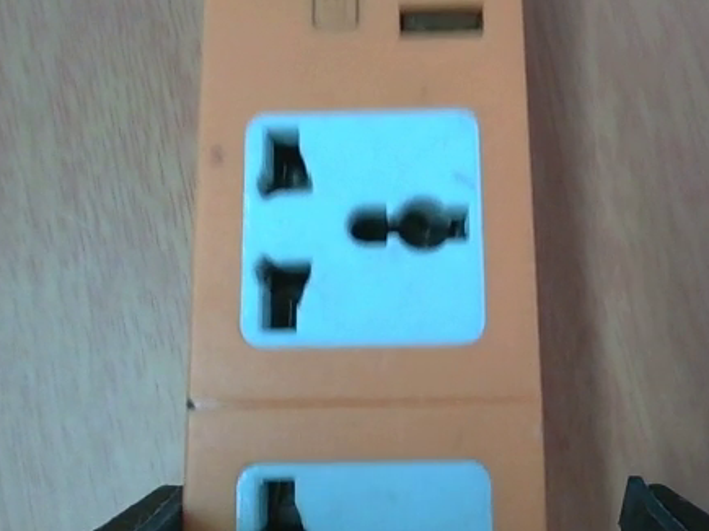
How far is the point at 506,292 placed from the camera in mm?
88

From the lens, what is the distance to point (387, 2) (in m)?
0.100

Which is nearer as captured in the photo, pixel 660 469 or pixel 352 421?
pixel 352 421

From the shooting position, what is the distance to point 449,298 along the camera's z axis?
0.290 ft

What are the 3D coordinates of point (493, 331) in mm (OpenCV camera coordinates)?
(19, 9, 87)

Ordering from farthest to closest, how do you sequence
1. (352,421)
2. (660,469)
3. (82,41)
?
(82,41) → (660,469) → (352,421)

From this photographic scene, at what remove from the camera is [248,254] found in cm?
9.2

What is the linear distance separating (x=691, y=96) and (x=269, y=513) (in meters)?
0.109

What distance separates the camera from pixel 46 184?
0.429 feet

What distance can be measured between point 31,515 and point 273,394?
6.3cm

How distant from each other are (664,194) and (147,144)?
10.1 centimetres

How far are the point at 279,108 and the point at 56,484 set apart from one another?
0.260 ft

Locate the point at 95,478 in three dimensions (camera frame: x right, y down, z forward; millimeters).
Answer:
(-47, 39, 118)

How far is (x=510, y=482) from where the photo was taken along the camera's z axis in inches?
3.24

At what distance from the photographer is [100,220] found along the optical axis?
0.128 meters

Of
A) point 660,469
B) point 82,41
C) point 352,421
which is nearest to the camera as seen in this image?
point 352,421

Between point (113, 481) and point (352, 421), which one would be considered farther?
point (113, 481)

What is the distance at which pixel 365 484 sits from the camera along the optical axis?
0.274ft

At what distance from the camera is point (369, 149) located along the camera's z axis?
9.4cm

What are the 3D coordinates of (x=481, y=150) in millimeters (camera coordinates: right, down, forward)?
(19, -17, 93)

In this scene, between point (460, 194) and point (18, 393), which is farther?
point (18, 393)

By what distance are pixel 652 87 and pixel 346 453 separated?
0.306 ft
